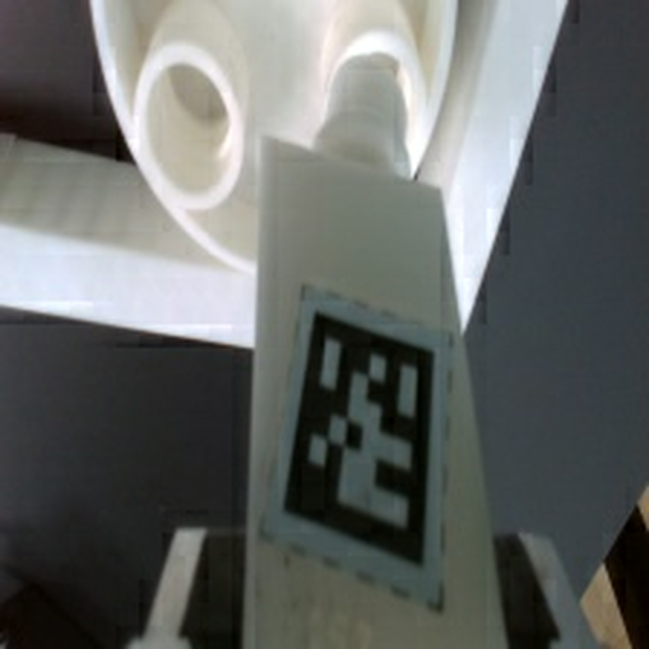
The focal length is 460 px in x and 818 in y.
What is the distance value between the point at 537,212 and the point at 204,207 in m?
0.14

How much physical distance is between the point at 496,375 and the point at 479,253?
8.4 centimetres

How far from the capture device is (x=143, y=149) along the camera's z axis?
0.460 ft

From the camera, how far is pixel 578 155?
0.19 meters

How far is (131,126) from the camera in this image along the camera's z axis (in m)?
0.14

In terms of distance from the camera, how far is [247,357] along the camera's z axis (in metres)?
0.22

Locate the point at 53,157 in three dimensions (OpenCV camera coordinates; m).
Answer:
(-0.101, -0.033, 0.169)

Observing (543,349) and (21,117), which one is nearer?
(21,117)

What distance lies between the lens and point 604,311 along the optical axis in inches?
8.92

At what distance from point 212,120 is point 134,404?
103 mm

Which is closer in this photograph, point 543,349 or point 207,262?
point 207,262

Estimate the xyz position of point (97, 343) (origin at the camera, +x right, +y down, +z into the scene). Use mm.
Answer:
(-106, 6, 210)

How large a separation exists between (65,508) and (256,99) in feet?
0.59

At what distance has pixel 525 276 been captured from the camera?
214 millimetres

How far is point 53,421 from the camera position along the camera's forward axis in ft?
0.74

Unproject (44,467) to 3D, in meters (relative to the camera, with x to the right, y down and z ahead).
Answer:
(-0.148, 0.043, 0.239)

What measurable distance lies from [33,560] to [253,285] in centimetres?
19.6

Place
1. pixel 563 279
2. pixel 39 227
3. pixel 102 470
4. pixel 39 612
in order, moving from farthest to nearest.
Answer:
pixel 39 612
pixel 102 470
pixel 563 279
pixel 39 227

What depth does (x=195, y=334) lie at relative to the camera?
0.17m

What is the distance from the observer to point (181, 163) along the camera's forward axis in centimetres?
15.2

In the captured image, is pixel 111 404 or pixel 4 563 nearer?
pixel 111 404

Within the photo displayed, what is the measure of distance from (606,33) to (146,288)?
6.98 inches

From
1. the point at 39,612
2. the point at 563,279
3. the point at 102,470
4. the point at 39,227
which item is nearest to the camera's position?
the point at 39,227
